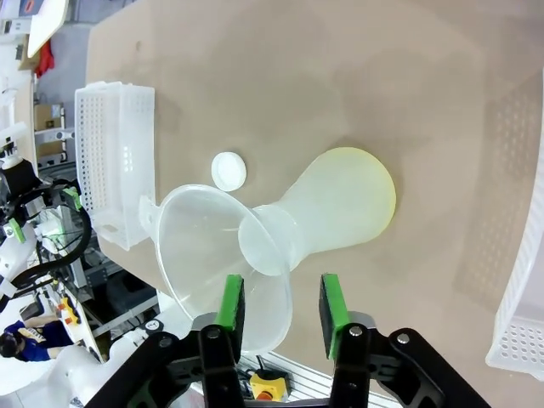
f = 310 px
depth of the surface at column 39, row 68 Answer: 280 centimetres
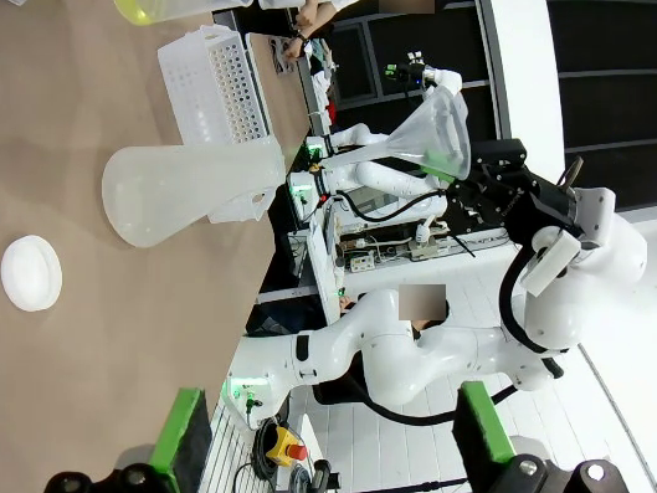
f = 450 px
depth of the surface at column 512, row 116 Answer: 418 centimetres
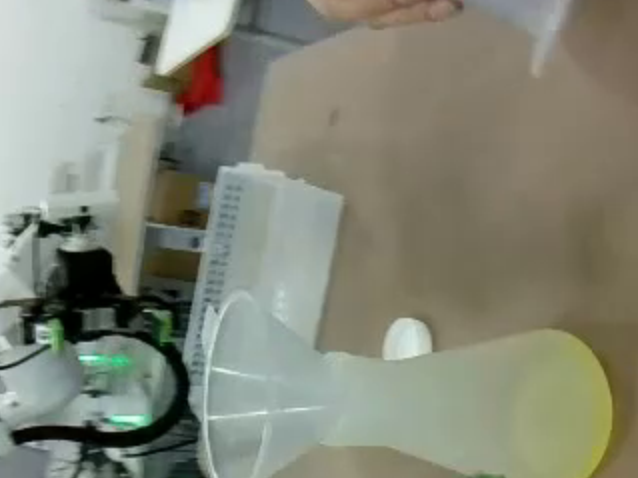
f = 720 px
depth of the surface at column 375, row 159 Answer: 70 centimetres
